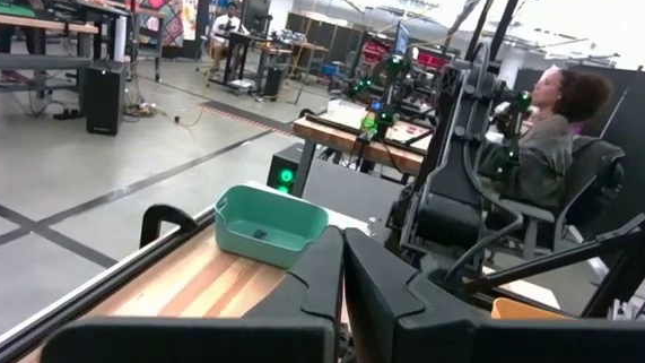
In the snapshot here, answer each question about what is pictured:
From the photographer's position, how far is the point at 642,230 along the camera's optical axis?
593 millimetres

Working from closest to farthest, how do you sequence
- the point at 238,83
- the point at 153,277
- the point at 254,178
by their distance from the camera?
the point at 153,277
the point at 254,178
the point at 238,83

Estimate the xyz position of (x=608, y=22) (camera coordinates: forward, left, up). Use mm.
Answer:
(4204, -3244, 1810)

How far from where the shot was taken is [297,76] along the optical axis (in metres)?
6.094

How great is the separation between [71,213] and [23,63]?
1846 millimetres

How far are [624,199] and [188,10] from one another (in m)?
5.719

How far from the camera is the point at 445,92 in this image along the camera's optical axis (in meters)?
0.526

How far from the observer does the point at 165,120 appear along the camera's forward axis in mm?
4073

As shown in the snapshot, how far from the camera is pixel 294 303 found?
0.201 feet

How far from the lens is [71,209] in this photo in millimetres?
2122

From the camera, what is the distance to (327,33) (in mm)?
5476

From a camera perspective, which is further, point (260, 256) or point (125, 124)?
point (125, 124)

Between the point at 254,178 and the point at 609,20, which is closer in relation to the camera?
the point at 254,178

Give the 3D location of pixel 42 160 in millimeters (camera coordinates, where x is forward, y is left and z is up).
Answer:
(2576, 2036, 156)

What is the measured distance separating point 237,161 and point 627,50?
447.0 cm

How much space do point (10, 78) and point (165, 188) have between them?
84.44 inches

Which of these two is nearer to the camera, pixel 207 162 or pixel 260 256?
pixel 260 256

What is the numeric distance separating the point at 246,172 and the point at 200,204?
789 mm

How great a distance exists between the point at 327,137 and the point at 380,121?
0.300m

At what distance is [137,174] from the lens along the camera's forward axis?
2.762 m

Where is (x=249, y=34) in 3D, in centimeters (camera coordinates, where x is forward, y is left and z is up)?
(546.0, 110.7, 220.8)

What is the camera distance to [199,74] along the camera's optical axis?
252.26 inches

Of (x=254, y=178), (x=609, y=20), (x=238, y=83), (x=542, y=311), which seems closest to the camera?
(x=542, y=311)
